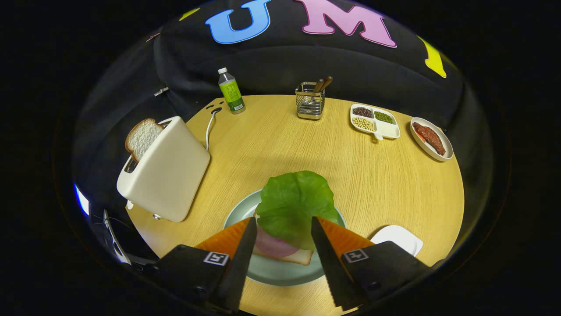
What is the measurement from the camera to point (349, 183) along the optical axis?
26.3 centimetres

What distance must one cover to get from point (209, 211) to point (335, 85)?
0.64 meters

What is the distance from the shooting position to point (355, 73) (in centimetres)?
39.1

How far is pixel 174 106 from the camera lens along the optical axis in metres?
0.73

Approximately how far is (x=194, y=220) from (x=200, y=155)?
180mm

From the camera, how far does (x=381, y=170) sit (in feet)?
0.88

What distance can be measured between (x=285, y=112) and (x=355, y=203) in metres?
0.39

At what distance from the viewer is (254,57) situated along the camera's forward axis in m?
0.44

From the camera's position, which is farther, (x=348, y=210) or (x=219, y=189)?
(x=219, y=189)

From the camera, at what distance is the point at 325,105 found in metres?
0.46

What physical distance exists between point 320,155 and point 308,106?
184 millimetres

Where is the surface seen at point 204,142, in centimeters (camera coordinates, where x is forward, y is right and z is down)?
(41.2, -25.8, -7.8)

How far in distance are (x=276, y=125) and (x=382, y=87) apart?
0.47 metres

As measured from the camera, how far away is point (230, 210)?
26.2 centimetres

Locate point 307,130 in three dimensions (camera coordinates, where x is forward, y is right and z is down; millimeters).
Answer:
(383, 64, -106)

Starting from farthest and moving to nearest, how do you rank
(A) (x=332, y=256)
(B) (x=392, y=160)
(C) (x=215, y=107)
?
(C) (x=215, y=107) > (B) (x=392, y=160) > (A) (x=332, y=256)

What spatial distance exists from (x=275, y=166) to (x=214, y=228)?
0.666 ft

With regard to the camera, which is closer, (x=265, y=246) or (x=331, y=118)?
(x=265, y=246)

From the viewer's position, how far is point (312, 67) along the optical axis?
1.410 ft

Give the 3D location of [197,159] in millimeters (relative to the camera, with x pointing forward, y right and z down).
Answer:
(299, -208, -13)

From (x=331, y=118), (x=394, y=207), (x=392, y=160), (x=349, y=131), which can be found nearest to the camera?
(x=394, y=207)

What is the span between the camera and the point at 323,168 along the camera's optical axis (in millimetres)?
295

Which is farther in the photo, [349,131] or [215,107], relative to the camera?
[215,107]
